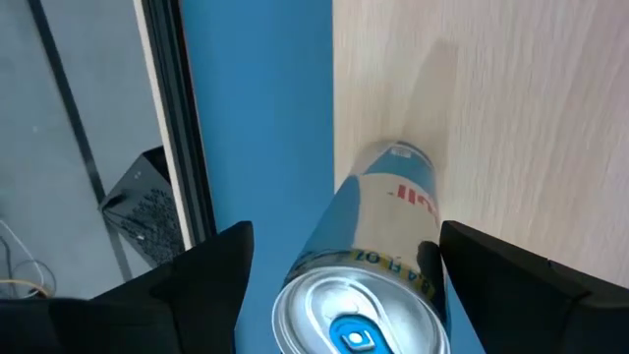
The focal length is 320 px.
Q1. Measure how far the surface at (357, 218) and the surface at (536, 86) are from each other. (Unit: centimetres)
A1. 13.2 centimetres

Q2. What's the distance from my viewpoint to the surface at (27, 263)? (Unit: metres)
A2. 2.082 metres

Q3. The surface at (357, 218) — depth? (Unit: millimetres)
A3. 108 millimetres

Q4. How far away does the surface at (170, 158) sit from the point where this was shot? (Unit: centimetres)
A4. 30.9 centimetres

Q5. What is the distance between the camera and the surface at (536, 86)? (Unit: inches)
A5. 6.5 inches

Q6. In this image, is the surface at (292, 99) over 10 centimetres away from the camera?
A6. Yep

